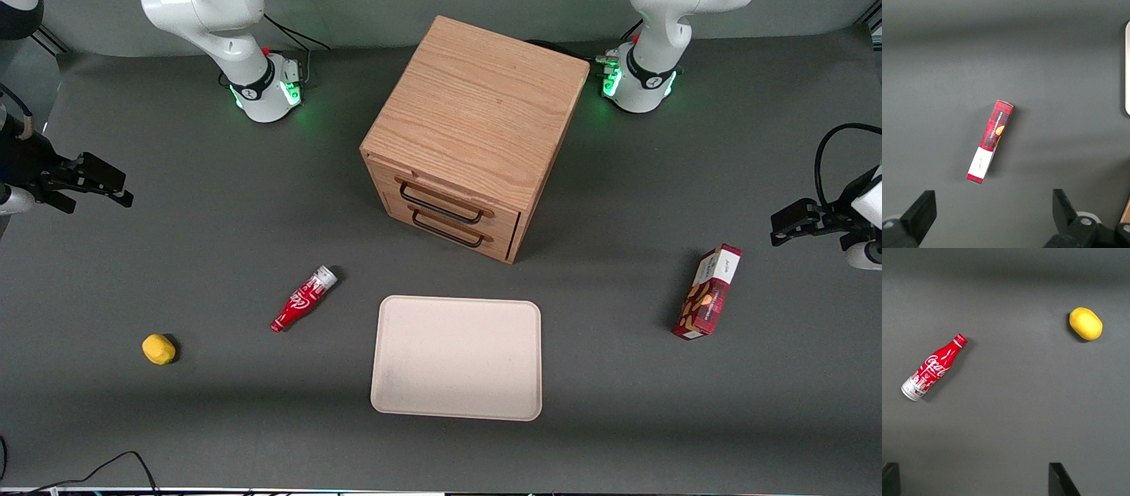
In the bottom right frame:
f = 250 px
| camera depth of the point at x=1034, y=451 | 64 centimeters |
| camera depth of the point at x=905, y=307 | 61 centimeters |
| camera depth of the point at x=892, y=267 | 60 centimeters |
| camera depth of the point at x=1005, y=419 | 63 centimeters |
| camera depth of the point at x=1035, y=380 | 63 centimeters |
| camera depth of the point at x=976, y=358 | 62 centimeters |
